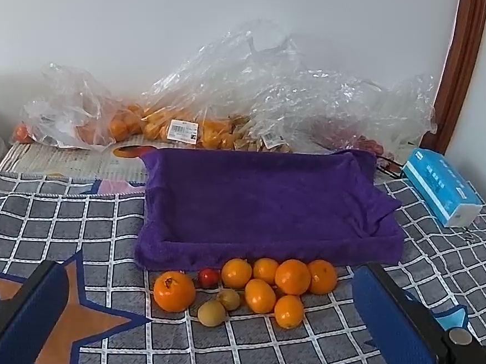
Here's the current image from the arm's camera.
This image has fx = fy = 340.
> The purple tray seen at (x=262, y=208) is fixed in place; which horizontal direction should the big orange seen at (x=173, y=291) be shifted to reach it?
right
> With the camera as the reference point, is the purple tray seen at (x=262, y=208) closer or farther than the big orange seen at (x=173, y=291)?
farther
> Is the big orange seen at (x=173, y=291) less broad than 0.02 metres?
no
